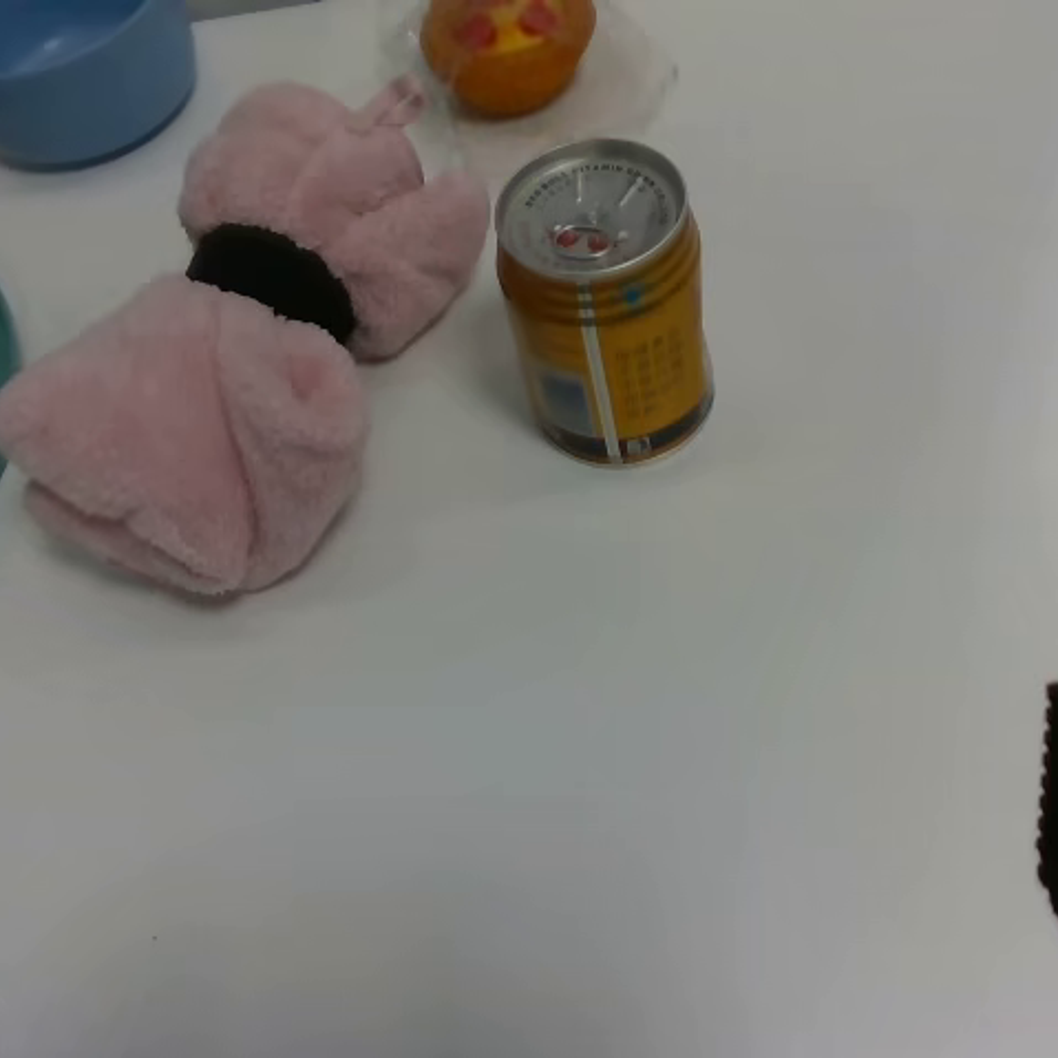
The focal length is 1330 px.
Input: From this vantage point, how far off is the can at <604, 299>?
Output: Maybe 0.372 metres.
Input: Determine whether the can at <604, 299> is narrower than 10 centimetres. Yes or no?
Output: Yes
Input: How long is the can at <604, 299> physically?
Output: Maybe 0.100 metres.
